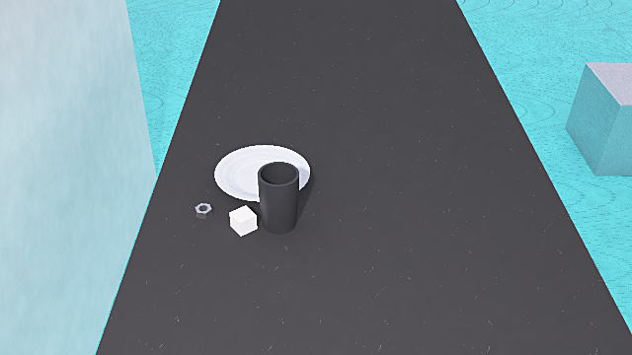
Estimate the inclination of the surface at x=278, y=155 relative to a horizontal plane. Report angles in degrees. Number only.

21

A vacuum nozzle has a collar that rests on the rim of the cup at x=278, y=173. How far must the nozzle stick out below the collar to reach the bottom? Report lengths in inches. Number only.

3.9

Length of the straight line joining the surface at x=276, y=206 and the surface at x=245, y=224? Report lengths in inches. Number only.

2.6

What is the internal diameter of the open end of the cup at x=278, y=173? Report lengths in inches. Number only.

2.3

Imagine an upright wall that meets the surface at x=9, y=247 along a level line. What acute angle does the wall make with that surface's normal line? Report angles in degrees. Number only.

90

